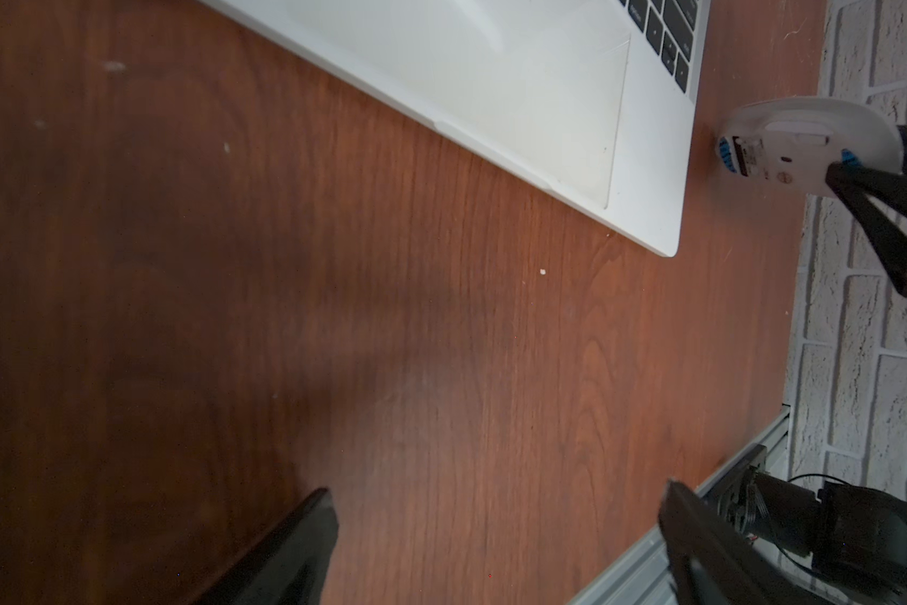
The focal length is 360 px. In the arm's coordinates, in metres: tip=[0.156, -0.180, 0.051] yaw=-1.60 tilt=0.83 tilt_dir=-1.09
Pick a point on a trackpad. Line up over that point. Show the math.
Trackpad: pixel (501, 41)
Going straight down, the gripper lands at: (421, 441)
Offset right in the image ≈ 0.029 m
Offset up in the image ≈ 0.128 m
Image right, in the arm's axes = (cos(yaw), sin(yaw)) = (cos(-1.60), sin(-1.60)) = (-0.029, -1.000)
Image up, in the arm's axes = (-sin(yaw), cos(yaw)) = (1.000, -0.029)
Move = offset right × image right + offset up × image up = 0.029 × (-0.029, -1.000) + 0.128 × (1.000, -0.029) = (0.127, -0.033) m
New position = tip + move = (0.156, -0.180) + (0.127, -0.033) = (0.283, -0.213) m
Length of the move = √(0.127² + (-0.033)²) = 0.131 m
Lined up before the move (within 0.02 m)? 0.131 ≥ 0.02, so no
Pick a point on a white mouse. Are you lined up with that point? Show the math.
White mouse: pixel (785, 137)
Going straight down, the gripper lands at: (421, 441)
Offset right in the image ≈ 0.240 m
Offset up in the image ≈ 0.130 m
Image right, in the arm's axes = (cos(yaw), sin(yaw)) = (cos(-1.60), sin(-1.60)) = (-0.029, -1.000)
Image up, in the arm's axes = (-sin(yaw), cos(yaw)) = (1.000, -0.029)
Move = offset right × image right + offset up × image up = 0.240 × (-0.029, -1.000) + 0.130 × (1.000, -0.029) = (0.123, -0.244) m
New position = tip + move = (0.156, -0.180) + (0.123, -0.244) = (0.279, -0.424) m
Length of the move = √(0.123² + (-0.244)²) = 0.273 m
Lined up (within 0.02 m)? 0.273 ≥ 0.02, so no
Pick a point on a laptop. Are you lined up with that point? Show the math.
Laptop: pixel (540, 58)
Going straight down, the gripper lands at: (421, 441)
Offset right in the image ≈ 0.050 m
Offset up in the image ≈ 0.130 m
Image right, in the arm's axes = (cos(yaw), sin(yaw)) = (cos(-1.60), sin(-1.60)) = (-0.029, -1.000)
Image up, in the arm's axes = (-sin(yaw), cos(yaw)) = (1.000, -0.029)
Move = offset right × image right + offset up × image up = 0.050 × (-0.029, -1.000) + 0.130 × (1.000, -0.029) = (0.129, -0.054) m
New position = tip + move = (0.156, -0.180) + (0.129, -0.054) = (0.285, -0.234) m
Length of the move = √(0.129² + (-0.054)²) = 0.140 m
Lined up (within 0.02 m)? 0.140 ≥ 0.02, so no
